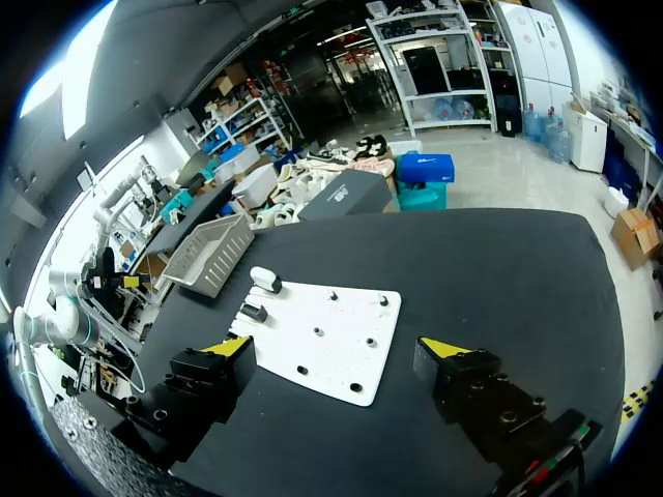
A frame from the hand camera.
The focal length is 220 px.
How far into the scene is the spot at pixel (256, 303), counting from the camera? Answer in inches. 15.5 inches
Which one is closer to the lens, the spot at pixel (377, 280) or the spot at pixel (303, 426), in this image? the spot at pixel (303, 426)
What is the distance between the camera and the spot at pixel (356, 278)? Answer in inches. 13.8 inches
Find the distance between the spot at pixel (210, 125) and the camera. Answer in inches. 129.6 inches
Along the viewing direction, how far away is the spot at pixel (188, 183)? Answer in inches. 122.3 inches
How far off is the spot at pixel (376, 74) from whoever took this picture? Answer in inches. 100.8 inches
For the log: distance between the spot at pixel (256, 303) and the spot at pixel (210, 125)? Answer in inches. 185.2 inches
